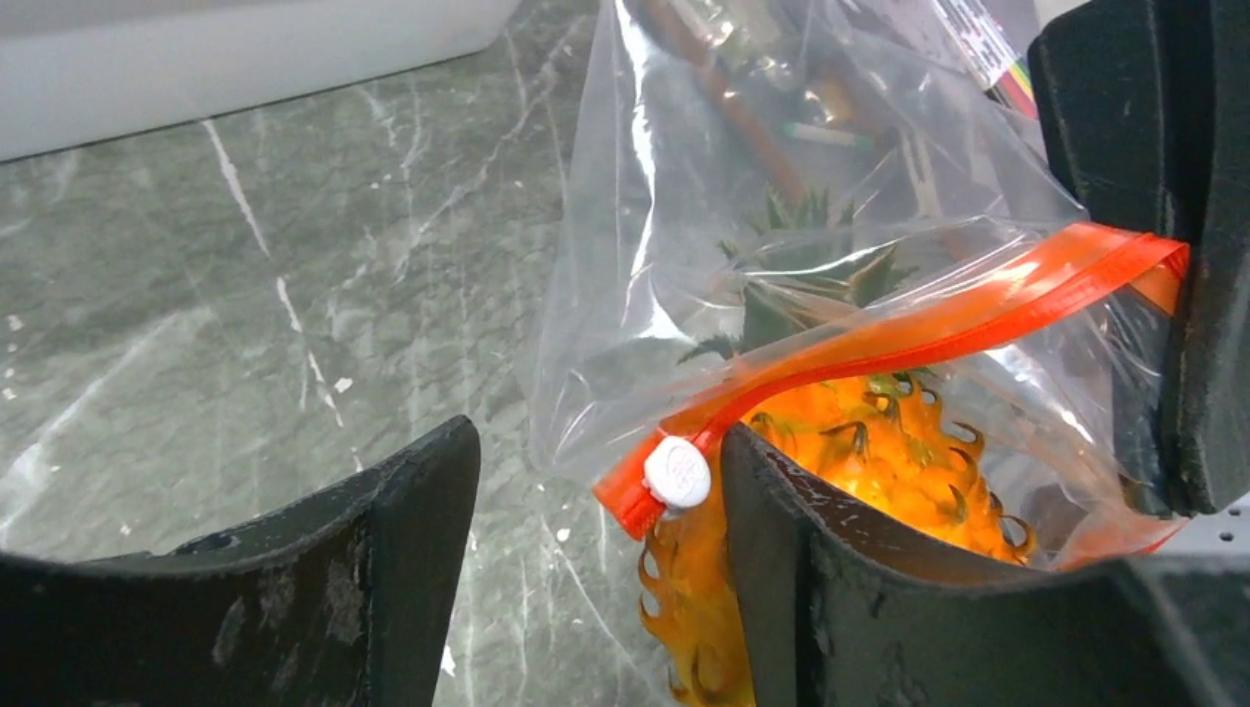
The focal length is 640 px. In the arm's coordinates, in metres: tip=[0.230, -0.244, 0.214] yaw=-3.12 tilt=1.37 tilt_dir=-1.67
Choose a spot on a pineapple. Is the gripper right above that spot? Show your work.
Pineapple: pixel (852, 426)
Where the gripper would land: (393, 549)
Gap right in the image: about 0.045 m
Gap up in the image: about -0.001 m
Image right, in the arm's axes = (cos(yaw), sin(yaw)) = (cos(-3.12), sin(-3.12)) = (-1.000, -0.022)
Image up, in the arm's axes = (-sin(yaw), cos(yaw)) = (0.022, -1.000)
Move = gap right * image right + gap up * image up = 0.045 * (-1.000, -0.022) + (-0.001) * (0.022, -1.000) = (-0.045, 0.000) m
Goal = tip + move = (0.230, -0.244) + (-0.045, 0.000) = (0.185, -0.244) m
Length of the move = sqrt((-0.045)^2 + 0.000^2) = 0.045 m
Lined up (within 0.02 m)? 0.045 >= 0.02, so no
